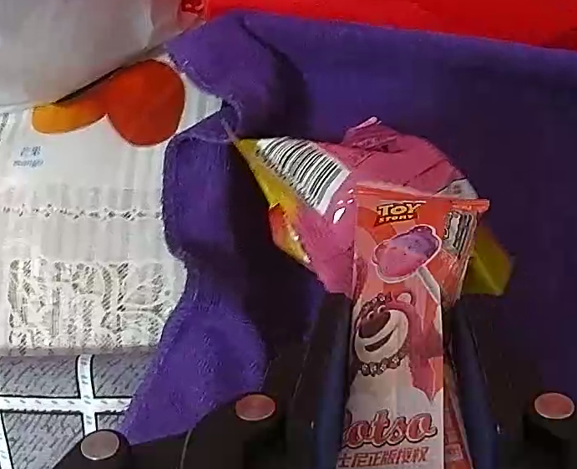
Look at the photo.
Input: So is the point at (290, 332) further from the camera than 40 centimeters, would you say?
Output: no
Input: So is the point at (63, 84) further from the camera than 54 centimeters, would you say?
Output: no
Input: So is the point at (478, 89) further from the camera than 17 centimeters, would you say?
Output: yes
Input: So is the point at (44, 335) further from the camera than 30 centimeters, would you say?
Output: no
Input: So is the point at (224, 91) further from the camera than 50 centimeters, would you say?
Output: no
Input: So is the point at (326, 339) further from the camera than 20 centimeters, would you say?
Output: no
